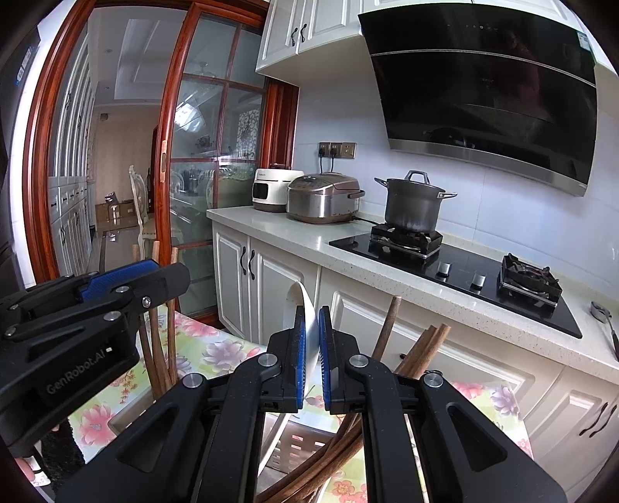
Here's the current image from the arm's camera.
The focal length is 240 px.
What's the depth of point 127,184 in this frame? 411.5 centimetres
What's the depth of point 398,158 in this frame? 101.9 centimetres
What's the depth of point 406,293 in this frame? 50.4 centimetres
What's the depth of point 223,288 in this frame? 123.7 centimetres
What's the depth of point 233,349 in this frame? 39.0 centimetres
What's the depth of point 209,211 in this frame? 116.2 centimetres
